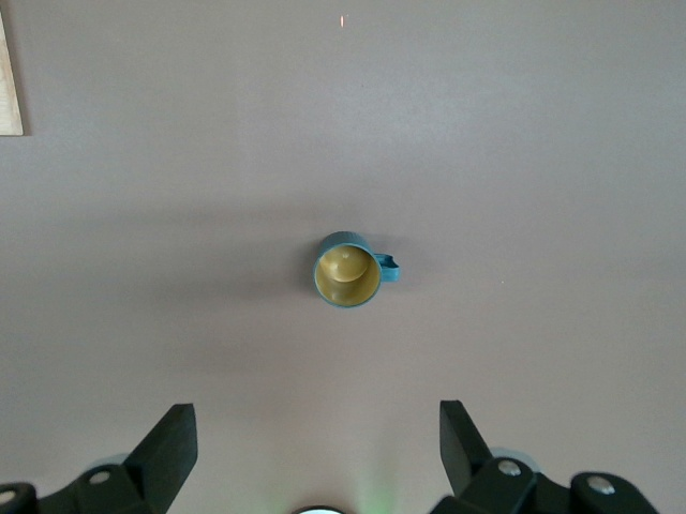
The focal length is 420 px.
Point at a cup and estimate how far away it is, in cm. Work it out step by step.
Pixel: (348, 272)
Edge pixels: (328, 236), (371, 298)
Size in the image = √((371 − 328)² + (298 − 236)²) = 75 px
Actual size ≈ 10.1 cm
Depth = focal length × actual size ÷ size in the image = 420 × 10.1 ÷ 75 = 56.6 cm
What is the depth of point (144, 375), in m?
0.626
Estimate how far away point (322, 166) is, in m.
0.555
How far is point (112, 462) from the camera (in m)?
0.662
